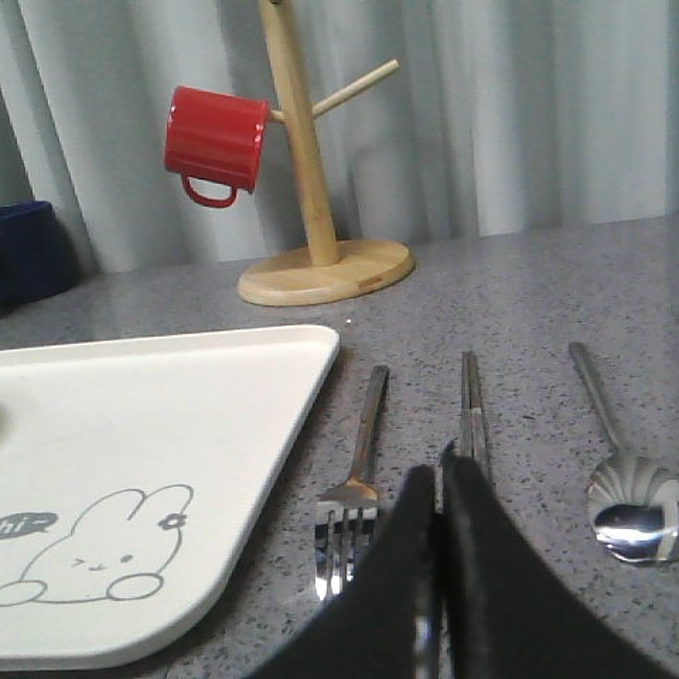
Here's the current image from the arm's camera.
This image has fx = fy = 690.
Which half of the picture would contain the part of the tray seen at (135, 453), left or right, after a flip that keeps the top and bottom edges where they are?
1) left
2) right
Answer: 2
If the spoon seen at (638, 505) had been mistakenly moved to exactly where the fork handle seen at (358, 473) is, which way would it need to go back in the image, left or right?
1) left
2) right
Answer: 2
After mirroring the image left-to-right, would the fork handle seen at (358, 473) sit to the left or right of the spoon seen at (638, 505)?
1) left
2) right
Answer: 2
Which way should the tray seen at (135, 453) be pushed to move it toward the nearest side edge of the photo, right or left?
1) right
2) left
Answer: 2
